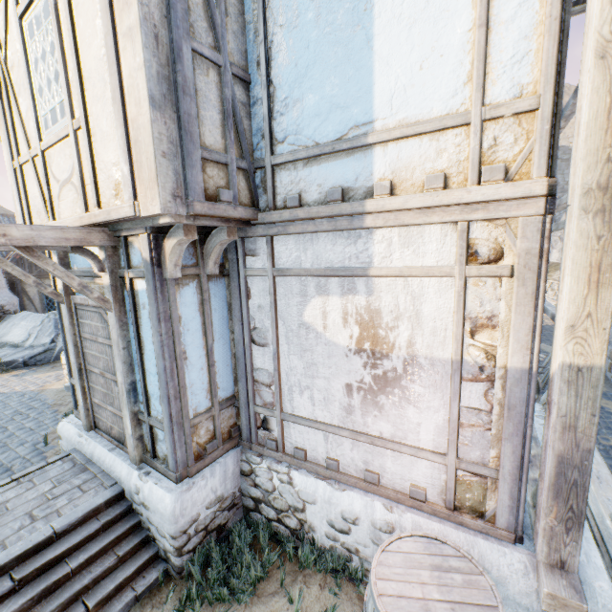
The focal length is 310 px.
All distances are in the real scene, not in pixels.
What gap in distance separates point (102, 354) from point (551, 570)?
5.23 m

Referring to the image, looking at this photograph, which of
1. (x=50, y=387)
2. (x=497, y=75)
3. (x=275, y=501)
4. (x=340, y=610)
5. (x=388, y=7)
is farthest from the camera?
(x=50, y=387)

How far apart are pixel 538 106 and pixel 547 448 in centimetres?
256

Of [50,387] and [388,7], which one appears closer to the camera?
[388,7]

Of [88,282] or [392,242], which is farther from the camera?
[88,282]

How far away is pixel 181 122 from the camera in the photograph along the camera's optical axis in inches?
106

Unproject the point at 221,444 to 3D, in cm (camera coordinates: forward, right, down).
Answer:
(405, -112, 183)

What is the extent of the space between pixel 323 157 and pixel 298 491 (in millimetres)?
3772

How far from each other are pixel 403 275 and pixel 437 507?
232cm

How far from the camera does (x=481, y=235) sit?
251 cm

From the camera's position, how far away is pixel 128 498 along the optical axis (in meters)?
3.88

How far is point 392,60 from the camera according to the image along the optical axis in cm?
262

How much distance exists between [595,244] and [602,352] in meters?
0.74

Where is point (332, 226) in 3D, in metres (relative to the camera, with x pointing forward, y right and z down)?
(3.08, 0.26, -0.80)

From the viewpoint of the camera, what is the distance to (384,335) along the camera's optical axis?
3049 mm

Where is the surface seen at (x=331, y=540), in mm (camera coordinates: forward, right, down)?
(3551, 294, 2724)

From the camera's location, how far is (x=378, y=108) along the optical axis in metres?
2.73

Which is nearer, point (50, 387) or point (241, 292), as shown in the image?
point (241, 292)

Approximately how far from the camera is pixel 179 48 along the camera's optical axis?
2.61 m

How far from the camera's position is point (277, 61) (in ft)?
10.3

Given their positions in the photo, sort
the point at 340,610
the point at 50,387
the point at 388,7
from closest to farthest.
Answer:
the point at 388,7 < the point at 340,610 < the point at 50,387

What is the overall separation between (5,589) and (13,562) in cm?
22

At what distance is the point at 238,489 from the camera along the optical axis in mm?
4133
